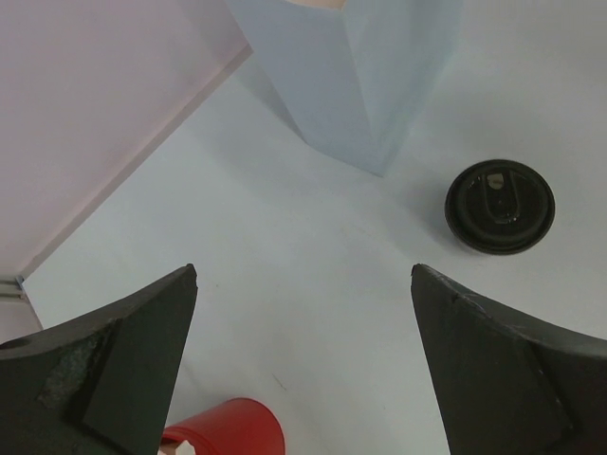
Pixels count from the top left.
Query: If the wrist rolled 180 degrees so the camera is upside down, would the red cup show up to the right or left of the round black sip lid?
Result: Right.
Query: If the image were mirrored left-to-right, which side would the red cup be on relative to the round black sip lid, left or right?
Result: Right.
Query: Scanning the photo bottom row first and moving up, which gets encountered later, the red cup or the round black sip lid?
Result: The round black sip lid.
